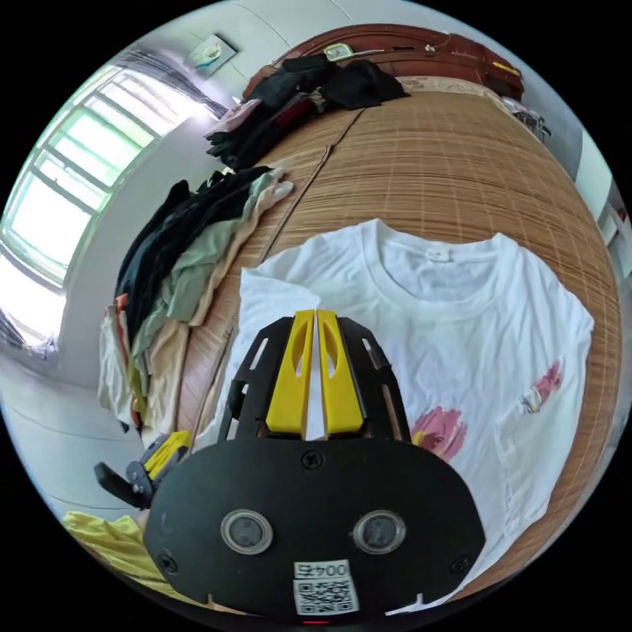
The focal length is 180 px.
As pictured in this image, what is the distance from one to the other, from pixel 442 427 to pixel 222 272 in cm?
46.7

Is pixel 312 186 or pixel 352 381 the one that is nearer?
pixel 352 381

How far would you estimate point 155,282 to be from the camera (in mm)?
331

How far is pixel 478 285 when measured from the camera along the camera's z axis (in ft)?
0.533

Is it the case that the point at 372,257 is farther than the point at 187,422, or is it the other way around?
the point at 187,422

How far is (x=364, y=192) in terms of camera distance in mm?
281

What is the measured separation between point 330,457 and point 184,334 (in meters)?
0.461

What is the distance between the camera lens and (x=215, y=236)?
35.6 centimetres

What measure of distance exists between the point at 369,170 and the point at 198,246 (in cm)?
41.4

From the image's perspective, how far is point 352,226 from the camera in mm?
247

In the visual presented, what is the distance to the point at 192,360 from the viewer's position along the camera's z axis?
346 mm

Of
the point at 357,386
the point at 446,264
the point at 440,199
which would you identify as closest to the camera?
the point at 357,386

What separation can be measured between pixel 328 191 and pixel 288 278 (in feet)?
0.725

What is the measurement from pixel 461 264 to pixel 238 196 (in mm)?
474

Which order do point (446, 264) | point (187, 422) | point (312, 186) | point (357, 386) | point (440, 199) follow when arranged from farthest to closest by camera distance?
point (312, 186) > point (187, 422) > point (440, 199) > point (446, 264) > point (357, 386)

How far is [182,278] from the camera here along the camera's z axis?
345 mm

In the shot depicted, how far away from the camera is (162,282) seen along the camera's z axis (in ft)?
1.152

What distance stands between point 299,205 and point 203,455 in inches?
16.41

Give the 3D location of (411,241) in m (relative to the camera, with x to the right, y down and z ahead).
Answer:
(0.126, -0.104, 0.210)

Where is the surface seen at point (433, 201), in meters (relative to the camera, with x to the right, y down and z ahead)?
(0.185, -0.187, 0.219)

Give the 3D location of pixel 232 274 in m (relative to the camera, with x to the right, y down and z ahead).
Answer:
(-0.181, -0.100, 0.365)

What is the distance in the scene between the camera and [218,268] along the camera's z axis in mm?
375

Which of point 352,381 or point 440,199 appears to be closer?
point 352,381
